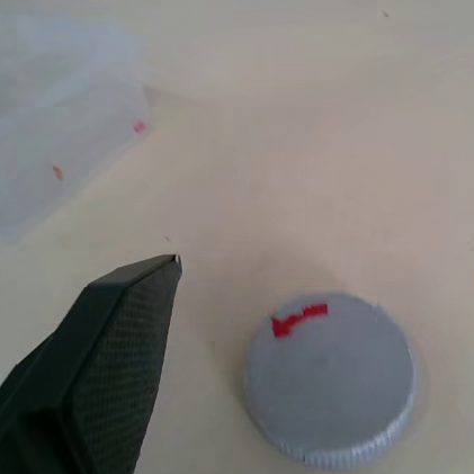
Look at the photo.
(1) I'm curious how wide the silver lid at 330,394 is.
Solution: Close to 5.2 cm.
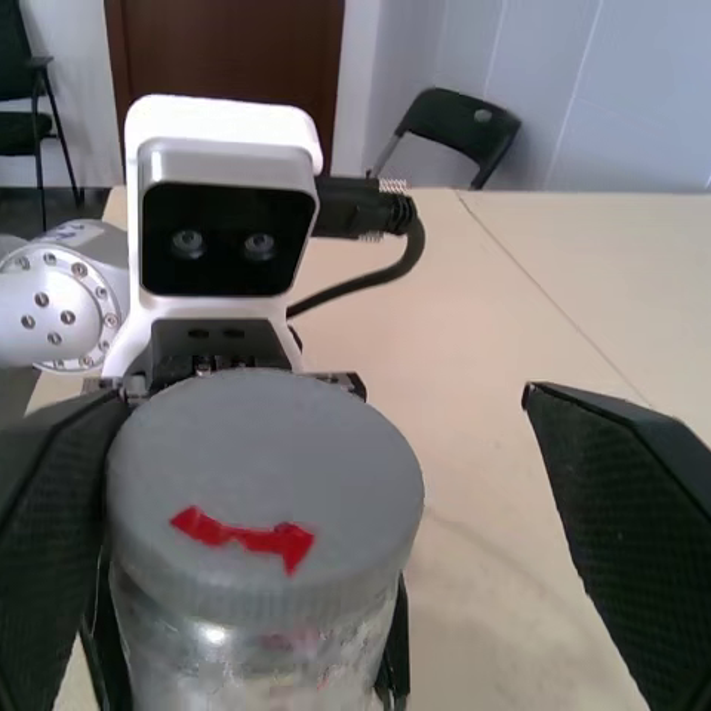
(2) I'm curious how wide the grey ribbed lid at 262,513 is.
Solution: Close to 4.3 cm.
